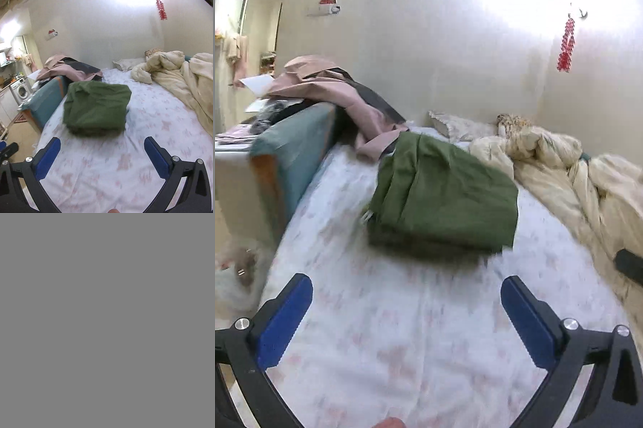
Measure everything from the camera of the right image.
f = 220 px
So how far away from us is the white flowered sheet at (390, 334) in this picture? roughly 28.5 cm
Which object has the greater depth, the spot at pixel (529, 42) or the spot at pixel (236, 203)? the spot at pixel (529, 42)
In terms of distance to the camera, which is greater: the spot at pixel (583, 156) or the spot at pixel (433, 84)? the spot at pixel (433, 84)
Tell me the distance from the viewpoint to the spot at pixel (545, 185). roughly 80.3 cm
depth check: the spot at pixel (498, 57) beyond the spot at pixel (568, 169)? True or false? true
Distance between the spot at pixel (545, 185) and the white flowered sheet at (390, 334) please roughly 79.2 cm
